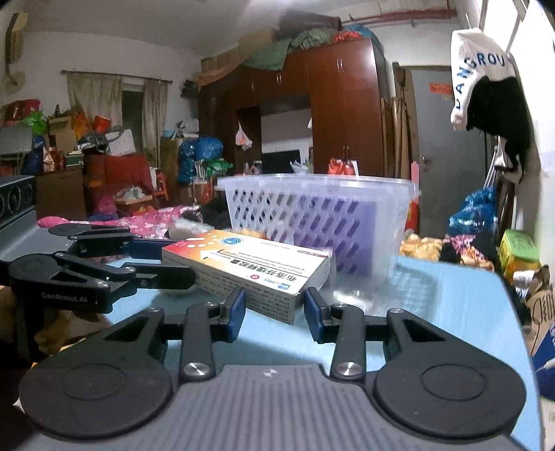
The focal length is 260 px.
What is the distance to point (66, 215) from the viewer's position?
2.138 m

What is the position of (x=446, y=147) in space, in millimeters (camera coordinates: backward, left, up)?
(-2062, -1705, 837)

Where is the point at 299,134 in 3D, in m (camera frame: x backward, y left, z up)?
(-3.172, -0.317, 1.262)

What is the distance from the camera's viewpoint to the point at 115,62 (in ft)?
8.527

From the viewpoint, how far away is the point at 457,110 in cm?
89.1

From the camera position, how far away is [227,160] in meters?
3.341

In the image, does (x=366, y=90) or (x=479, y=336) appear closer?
(x=479, y=336)

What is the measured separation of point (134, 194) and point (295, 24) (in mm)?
2822

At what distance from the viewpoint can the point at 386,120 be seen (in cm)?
220.0

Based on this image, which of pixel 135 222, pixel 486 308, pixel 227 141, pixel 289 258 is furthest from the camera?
pixel 227 141

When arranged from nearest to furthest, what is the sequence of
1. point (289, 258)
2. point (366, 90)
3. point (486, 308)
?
point (289, 258) < point (486, 308) < point (366, 90)

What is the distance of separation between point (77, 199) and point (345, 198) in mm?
3026

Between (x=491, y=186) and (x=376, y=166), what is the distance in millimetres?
1180

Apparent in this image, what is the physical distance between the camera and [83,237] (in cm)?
18.0

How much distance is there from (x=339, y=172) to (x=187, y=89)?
2899 mm

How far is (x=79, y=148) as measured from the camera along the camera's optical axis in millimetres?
2220

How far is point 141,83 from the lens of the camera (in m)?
3.035

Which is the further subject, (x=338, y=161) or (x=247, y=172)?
(x=247, y=172)

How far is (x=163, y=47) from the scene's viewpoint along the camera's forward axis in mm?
3085

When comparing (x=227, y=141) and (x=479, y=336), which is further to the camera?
(x=227, y=141)

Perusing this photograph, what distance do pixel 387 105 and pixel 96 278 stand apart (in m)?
2.791

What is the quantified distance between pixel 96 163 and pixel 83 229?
2995mm

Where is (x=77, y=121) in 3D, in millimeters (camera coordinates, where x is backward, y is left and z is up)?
(-2200, 2364, 1321)
